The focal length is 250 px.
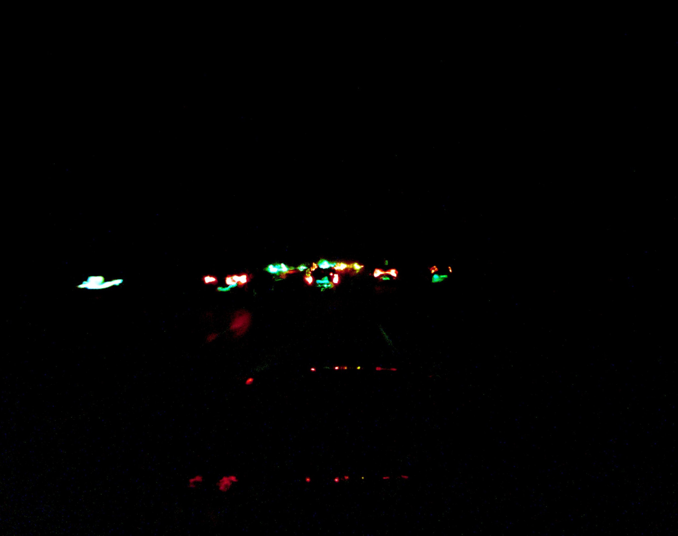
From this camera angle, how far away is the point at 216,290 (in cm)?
863

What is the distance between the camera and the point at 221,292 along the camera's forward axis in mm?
8629

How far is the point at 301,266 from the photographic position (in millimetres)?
11390

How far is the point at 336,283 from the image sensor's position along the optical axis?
11598mm

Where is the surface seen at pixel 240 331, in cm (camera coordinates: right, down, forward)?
(-239, 148, 587)

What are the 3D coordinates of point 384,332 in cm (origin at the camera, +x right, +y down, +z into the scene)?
(88, 142, 552)

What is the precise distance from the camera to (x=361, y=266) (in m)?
68.1

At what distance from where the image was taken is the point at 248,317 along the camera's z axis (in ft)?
23.9

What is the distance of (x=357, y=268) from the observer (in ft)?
223

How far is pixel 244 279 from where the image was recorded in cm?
897

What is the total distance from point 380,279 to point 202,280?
11.5m

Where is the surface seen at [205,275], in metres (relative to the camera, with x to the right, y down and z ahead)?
(-4.72, 0.30, 8.64)

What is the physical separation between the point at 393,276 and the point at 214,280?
11.8 meters

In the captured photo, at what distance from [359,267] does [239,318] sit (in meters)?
61.1

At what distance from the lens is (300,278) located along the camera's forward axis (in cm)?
1154
